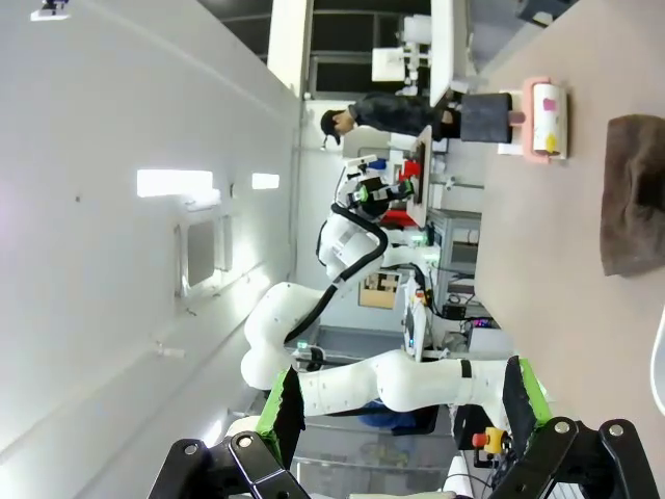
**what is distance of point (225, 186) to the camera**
About 348 centimeters

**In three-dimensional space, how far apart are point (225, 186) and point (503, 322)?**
About 317 centimeters

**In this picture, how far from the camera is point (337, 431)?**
About 379 centimeters

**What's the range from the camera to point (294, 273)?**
About 612 centimeters

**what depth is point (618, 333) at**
About 33 centimeters

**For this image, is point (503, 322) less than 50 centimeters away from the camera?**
No

